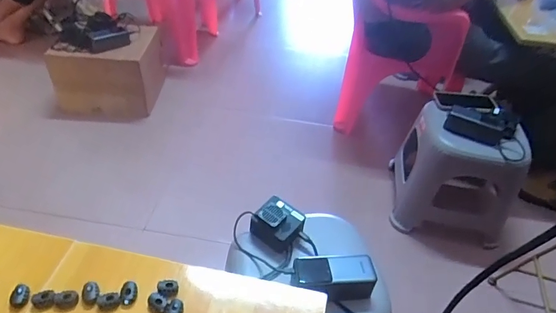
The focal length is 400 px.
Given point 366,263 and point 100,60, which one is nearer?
point 366,263

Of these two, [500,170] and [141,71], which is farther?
[141,71]

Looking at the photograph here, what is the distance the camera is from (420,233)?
111.7 cm

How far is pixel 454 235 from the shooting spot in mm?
1109

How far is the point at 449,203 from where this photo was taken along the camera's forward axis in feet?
3.51

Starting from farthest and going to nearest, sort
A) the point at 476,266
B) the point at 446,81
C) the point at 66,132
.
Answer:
1. the point at 66,132
2. the point at 446,81
3. the point at 476,266

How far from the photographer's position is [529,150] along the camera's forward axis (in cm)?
95.4

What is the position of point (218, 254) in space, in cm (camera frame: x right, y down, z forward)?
(-17.2, 28.3, 115.1)

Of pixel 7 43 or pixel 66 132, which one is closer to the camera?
pixel 66 132

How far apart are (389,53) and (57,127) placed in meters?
1.11

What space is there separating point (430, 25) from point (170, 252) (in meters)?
0.95

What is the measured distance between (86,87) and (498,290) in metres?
1.40

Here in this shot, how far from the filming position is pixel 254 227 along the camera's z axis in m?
0.71

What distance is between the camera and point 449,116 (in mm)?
1009

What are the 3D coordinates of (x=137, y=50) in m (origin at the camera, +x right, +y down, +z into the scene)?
(-0.465, -0.349, 1.320)

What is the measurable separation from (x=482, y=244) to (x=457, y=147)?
1.039 ft

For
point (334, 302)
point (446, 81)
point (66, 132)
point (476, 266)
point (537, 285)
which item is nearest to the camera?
point (334, 302)

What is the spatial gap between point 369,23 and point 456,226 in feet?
2.19

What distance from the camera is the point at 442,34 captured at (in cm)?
112.0

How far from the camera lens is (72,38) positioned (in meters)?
1.29

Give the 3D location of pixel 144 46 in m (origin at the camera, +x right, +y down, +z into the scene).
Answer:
(-0.460, -0.378, 1.378)

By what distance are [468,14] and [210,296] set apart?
1.02 meters

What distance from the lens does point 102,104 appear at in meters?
1.40
